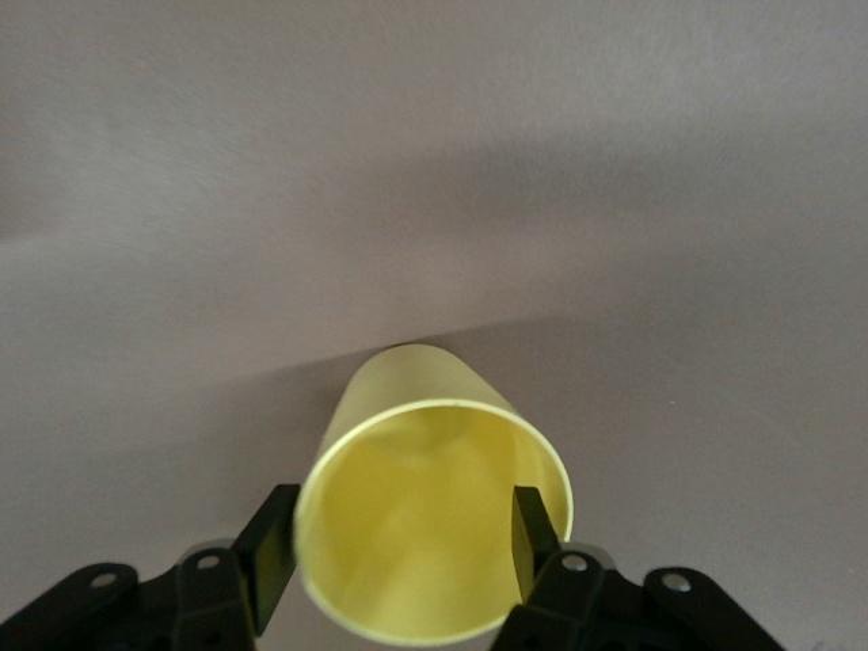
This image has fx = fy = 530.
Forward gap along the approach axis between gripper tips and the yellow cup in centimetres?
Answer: The yellow cup lies ahead of the gripper tips, along the gripper axis, by 2.8cm.
